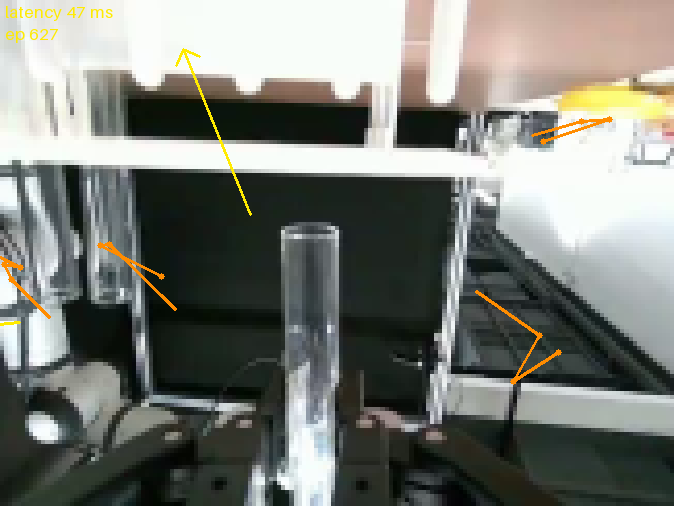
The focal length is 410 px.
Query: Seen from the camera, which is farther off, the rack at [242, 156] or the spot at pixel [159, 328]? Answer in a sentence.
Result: The spot at pixel [159, 328] lies farther out.
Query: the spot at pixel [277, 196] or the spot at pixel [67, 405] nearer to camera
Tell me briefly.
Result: Should be the spot at pixel [67, 405].
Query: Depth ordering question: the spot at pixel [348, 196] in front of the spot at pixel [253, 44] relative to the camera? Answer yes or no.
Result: no
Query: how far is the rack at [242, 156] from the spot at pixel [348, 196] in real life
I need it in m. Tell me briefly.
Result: Around 1.25 meters, point to point.
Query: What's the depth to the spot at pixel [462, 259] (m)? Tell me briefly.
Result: Maybe 1.34 meters.
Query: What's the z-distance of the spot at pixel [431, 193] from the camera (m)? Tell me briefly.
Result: Approximately 1.34 meters.
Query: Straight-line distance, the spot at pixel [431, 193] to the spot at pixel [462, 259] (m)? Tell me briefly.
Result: Looks like 0.24 meters.
